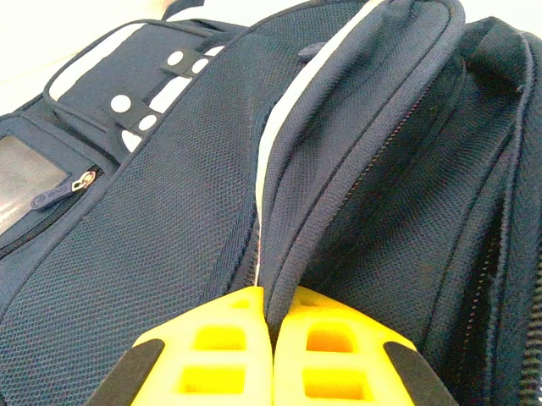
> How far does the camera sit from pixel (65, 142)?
10.6 inches
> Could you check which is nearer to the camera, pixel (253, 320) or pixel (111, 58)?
Pixel (253, 320)
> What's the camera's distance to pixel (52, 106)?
10.9 inches
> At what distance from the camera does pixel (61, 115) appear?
10.8 inches
